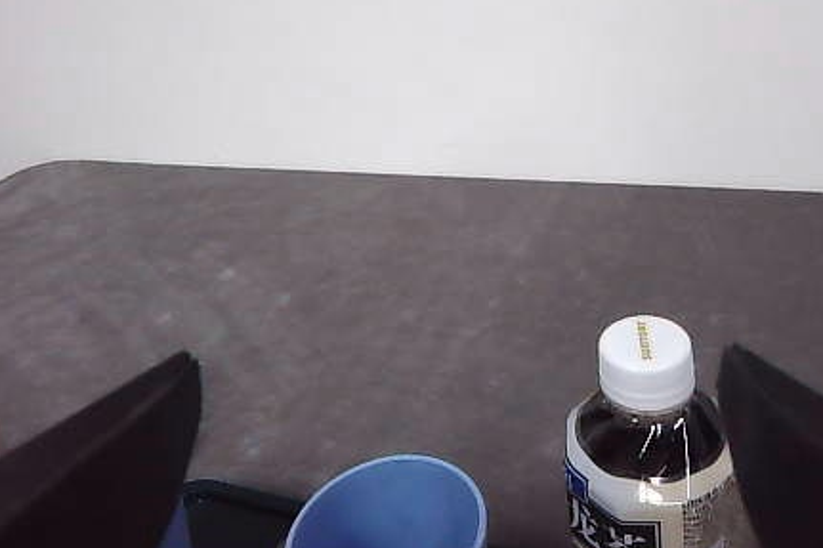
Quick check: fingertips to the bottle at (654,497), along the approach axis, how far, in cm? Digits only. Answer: 11.6
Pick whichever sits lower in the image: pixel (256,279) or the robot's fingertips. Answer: the robot's fingertips
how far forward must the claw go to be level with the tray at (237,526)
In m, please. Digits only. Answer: 0.292
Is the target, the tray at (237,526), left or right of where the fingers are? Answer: left
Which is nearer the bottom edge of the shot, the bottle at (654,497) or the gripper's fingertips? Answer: the bottle at (654,497)
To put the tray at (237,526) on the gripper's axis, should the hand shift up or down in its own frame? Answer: down
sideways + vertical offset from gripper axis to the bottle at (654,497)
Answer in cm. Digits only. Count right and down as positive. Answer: +6.2, +12.5
